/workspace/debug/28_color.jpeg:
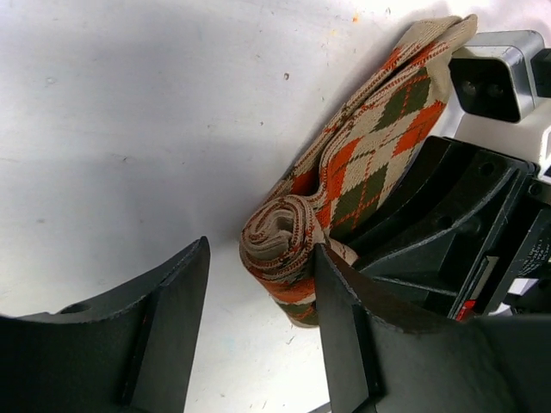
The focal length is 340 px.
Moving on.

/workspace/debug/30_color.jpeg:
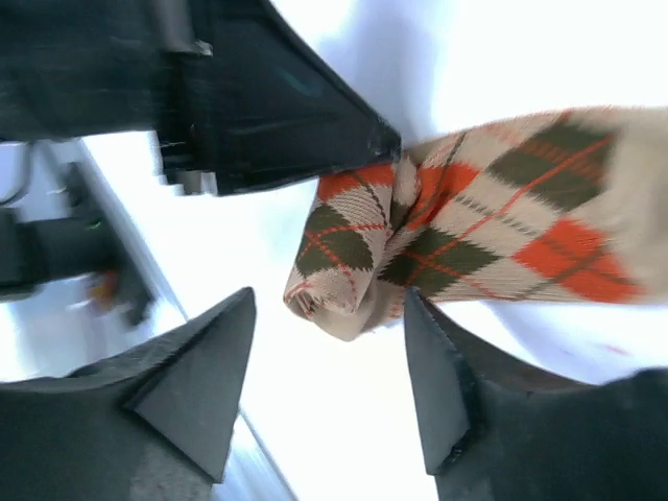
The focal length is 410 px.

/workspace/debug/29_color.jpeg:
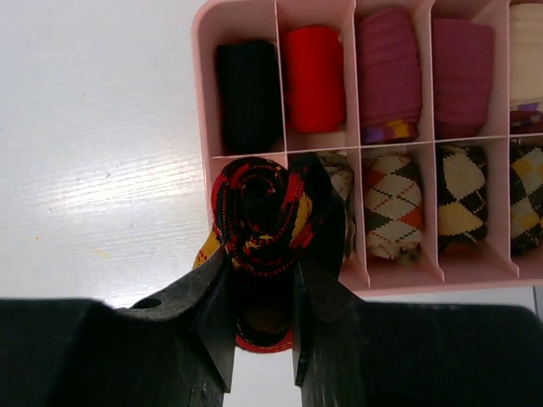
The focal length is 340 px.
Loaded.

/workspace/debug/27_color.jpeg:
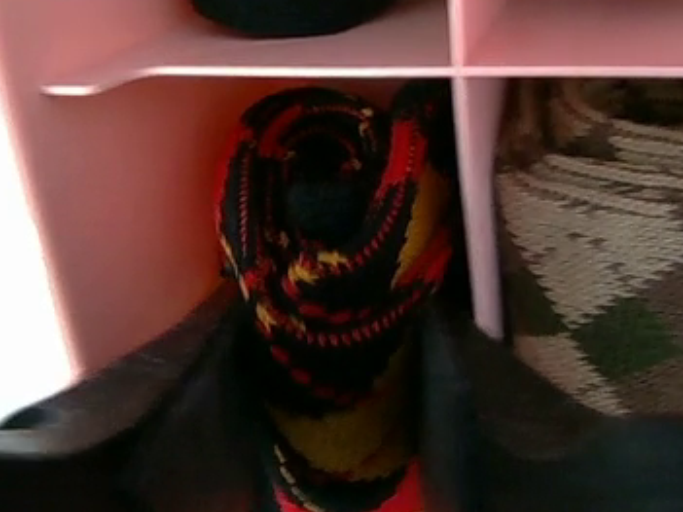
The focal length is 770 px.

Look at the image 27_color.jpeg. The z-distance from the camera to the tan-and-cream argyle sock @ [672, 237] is 10.9 cm.
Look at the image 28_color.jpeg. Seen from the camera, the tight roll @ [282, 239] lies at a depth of 14.6 cm.
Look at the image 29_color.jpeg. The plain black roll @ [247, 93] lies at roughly 28.4 cm from the camera.
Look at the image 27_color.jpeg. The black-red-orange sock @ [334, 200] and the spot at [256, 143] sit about 1.8 cm from each other.
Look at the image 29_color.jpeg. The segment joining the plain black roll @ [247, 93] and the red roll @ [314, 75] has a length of 5.9 cm.
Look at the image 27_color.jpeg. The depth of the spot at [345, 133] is 13.0 cm.
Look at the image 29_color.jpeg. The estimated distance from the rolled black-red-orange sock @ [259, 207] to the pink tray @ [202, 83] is 16.3 cm.
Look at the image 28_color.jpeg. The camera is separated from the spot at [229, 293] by 18.8 cm.
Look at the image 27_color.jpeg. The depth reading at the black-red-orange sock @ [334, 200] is 12.5 cm.
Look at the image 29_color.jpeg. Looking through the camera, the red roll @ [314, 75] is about 27.9 cm away.
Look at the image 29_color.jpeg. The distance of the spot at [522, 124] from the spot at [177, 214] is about 32.3 cm.
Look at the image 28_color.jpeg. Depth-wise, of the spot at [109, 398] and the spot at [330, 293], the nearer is the spot at [109, 398].
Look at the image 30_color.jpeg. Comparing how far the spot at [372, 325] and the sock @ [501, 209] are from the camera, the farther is the spot at [372, 325].
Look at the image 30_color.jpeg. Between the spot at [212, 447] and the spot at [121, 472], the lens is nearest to the spot at [121, 472].
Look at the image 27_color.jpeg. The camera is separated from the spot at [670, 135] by 11.0 cm.
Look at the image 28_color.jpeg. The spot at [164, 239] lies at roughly 15.0 cm from the camera.
